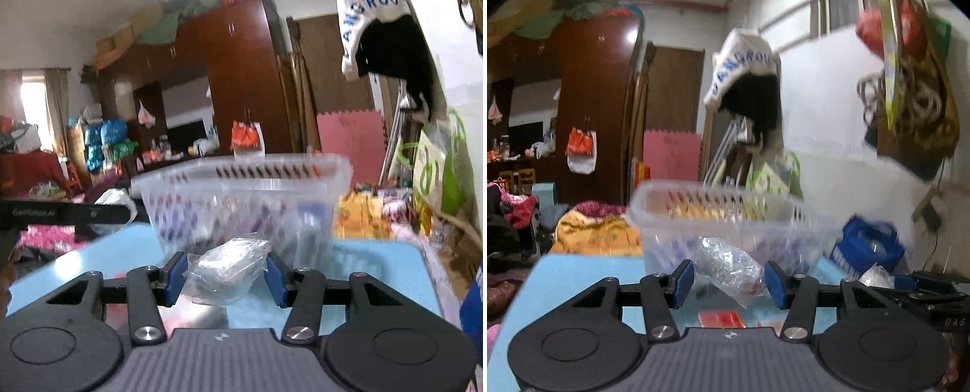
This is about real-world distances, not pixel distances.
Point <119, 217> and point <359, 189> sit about 1.617 meters from each other.
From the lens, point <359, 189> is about 1.560 meters away.
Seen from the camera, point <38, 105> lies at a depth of 2.678 meters.
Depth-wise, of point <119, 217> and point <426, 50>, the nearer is point <119, 217>.
